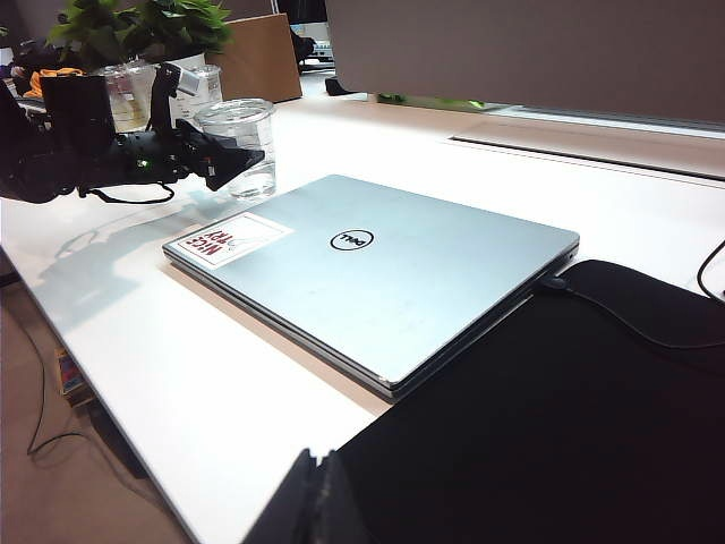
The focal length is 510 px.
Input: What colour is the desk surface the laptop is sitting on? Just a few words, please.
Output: White
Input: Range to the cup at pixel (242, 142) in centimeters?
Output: About 60.3 cm.
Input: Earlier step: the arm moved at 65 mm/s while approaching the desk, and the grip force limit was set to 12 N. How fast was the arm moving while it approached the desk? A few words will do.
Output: 65 mm/s
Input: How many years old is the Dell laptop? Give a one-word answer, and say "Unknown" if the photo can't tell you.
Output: Unknown
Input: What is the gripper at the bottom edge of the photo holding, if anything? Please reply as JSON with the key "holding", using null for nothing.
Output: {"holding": null}
